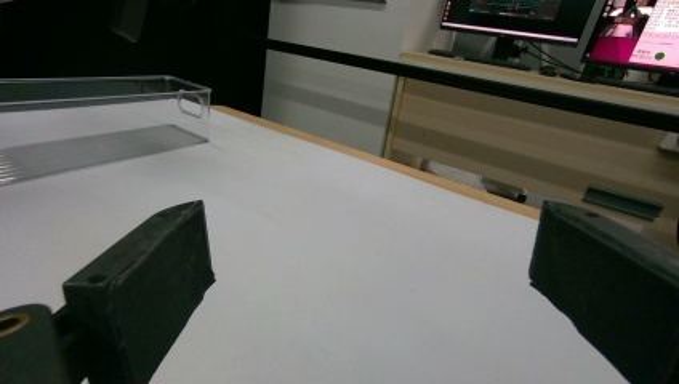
Could you estimate how far the tray seen at (95, 120) is from the camera, in mm? A rough figure will do.
361
Could you estimate how far the surface at (224, 236) is from the camera, in mm? A rough figure will do.
293
Could you estimate how far the surface at (468, 58) is from the camera, in mm? A rough figure will do.
1501
Could you estimate how far the surface at (60, 245) is from the camera, in mm? A rough figure will do.
253
Could you estimate how far the surface at (413, 213) is from the camera, in mm? A rough figure will do.
380
Could you estimate how far the surface at (482, 239) is from the camera, in mm? A rough figure will do.
349
